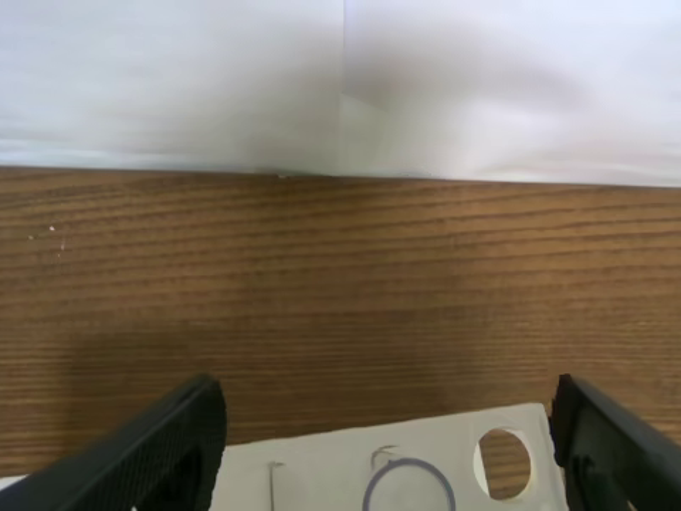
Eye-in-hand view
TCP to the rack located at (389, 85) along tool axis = 154 mm
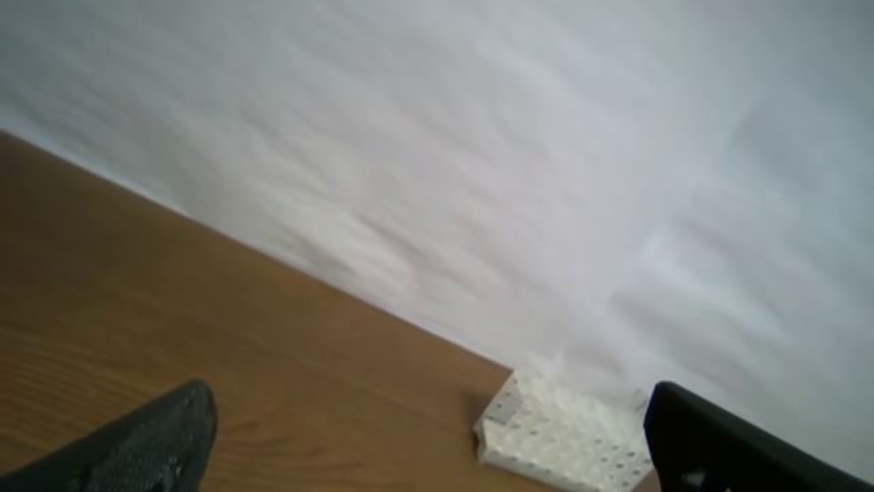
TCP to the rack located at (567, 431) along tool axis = 253 mm
